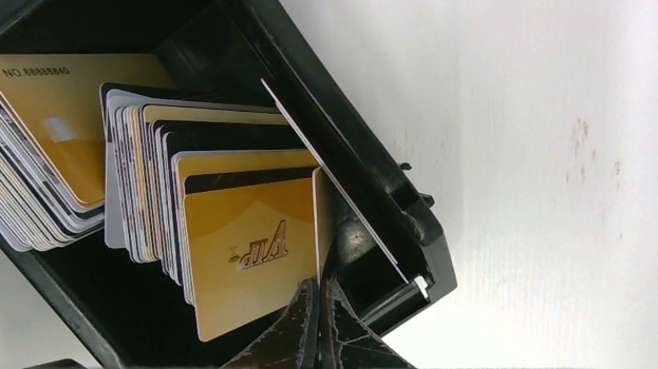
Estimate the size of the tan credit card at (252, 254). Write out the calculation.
Real size ≈ 5.8 cm
Edges: (246, 172), (257, 319)
Size in the image = sqrt((257 - 246)^2 + (319 - 172)^2) = 147 px
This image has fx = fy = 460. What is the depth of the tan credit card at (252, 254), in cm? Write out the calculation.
Distance from the camera = focal length * real size / size in the image = 460 * 5.8 / 147 = 18.1 cm
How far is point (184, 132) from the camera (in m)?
0.152
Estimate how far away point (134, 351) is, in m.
0.163
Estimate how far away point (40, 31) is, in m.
0.147
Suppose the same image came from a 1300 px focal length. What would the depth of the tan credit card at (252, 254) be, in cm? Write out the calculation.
Distance from the camera = focal length * real size / size in the image = 1300 * 5.8 / 147 = 51.3 cm
